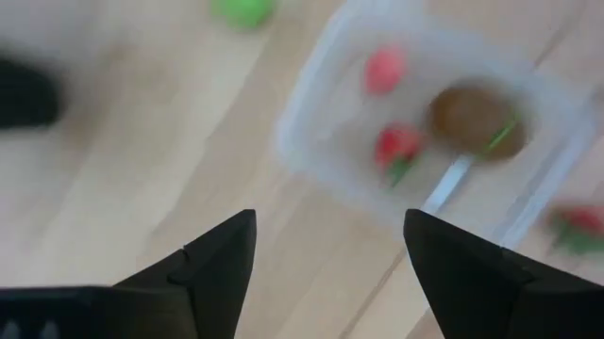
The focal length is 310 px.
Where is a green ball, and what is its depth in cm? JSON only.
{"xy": [246, 13], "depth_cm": 22.6}
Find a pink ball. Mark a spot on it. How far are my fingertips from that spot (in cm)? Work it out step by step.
Where the fingertips would meet: pixel (332, 226), depth ≈ 11.0 cm
Pink ball: pixel (384, 67), depth ≈ 22.7 cm
Ahead = object depth - fingertip depth = 22.7 - 11.0 = 11.7 cm
Right of the fingertips ≈ 5.0 cm
Down from the fingertips ≈ -9.8 cm
Total distance = √(ahead² + right² + down²) = √(11.7² + 5.0² + (-9.8)²) = 16.1 cm
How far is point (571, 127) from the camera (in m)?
0.229
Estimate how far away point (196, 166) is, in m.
0.267
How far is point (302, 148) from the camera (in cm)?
25.4
